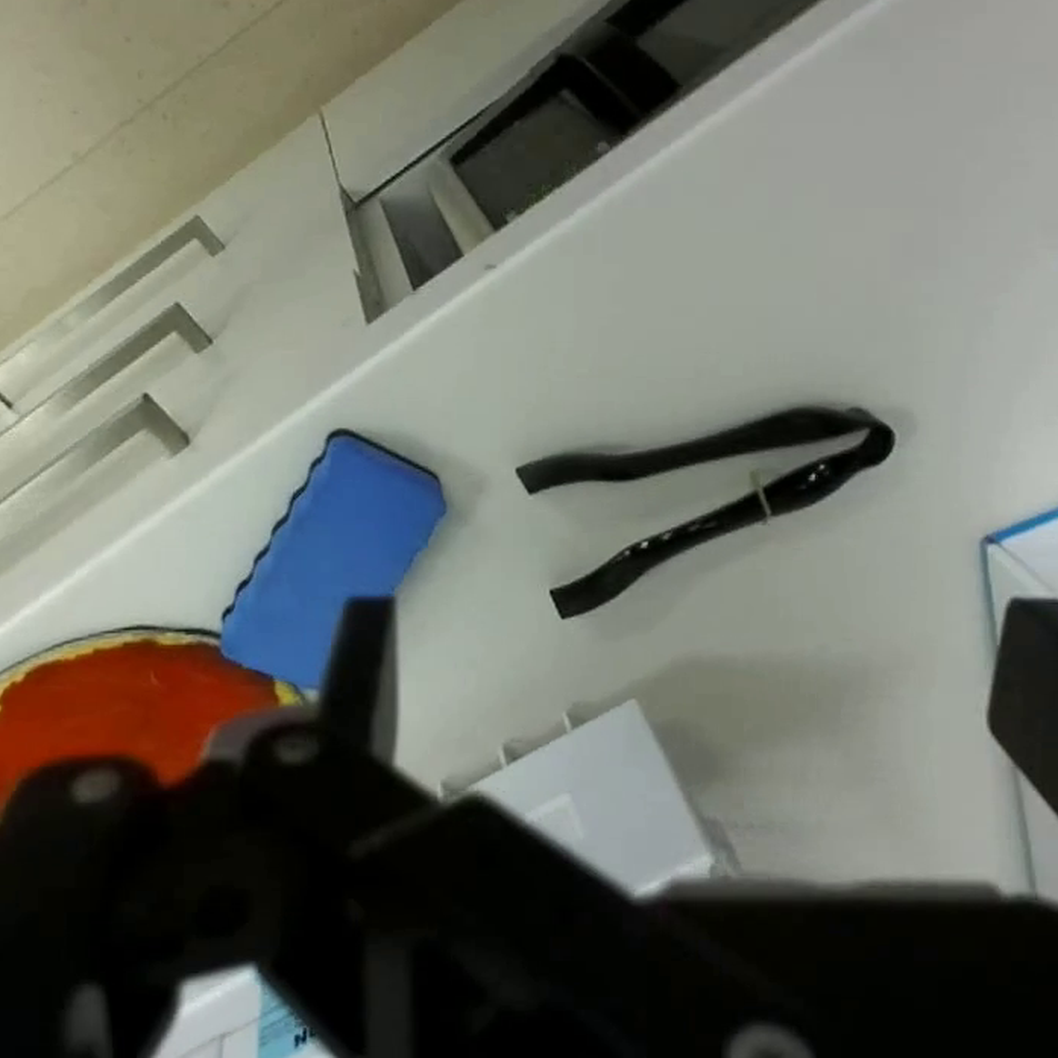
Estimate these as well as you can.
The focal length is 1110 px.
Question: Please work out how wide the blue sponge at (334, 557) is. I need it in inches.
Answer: Looks like 2 in.

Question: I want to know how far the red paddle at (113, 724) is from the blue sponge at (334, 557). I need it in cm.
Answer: That's roughly 13 cm.

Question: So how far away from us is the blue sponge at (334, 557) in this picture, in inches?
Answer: That's 18 in.

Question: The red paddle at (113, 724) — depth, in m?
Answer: 0.48 m.

